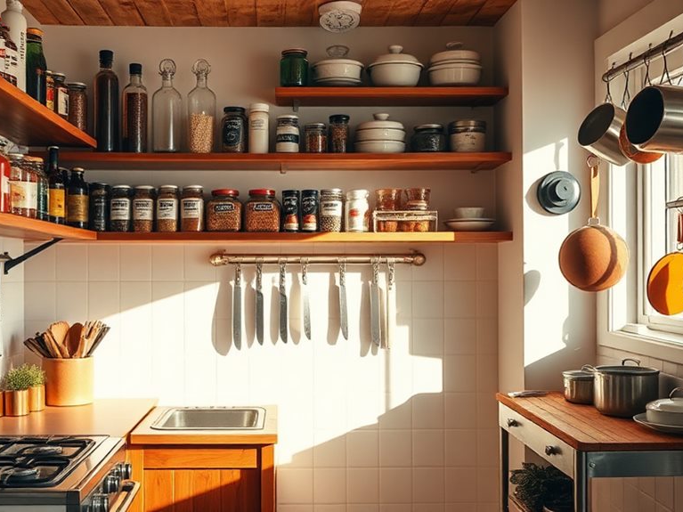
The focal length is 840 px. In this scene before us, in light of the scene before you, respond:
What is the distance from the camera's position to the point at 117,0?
2.89 metres

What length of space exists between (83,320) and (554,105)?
192 cm

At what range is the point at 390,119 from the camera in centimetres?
326

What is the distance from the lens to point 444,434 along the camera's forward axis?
3.29m

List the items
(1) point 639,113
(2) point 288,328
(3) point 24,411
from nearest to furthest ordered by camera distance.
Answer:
(1) point 639,113 → (3) point 24,411 → (2) point 288,328

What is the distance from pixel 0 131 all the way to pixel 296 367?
1377mm

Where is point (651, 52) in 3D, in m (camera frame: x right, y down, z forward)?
(0.87, -0.57, 2.40)

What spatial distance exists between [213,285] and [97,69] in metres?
0.94

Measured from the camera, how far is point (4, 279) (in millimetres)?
2978

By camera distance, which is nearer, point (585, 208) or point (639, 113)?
point (639, 113)

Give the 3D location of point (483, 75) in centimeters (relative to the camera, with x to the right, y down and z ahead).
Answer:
(55, -70, 329)

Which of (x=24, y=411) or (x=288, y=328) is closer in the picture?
(x=24, y=411)

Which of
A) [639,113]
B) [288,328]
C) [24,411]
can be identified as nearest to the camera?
[639,113]

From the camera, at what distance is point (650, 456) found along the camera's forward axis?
201cm

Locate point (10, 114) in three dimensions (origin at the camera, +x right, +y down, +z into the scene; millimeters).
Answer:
(-959, -410, 2415)

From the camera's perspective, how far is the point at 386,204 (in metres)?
3.10

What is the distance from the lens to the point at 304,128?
3134mm

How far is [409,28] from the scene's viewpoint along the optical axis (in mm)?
3277

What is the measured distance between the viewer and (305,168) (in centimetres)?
323

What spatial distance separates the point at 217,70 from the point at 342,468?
161cm

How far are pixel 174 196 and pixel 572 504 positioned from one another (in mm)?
1681

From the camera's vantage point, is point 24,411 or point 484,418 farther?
point 484,418

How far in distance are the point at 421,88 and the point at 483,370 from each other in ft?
3.65
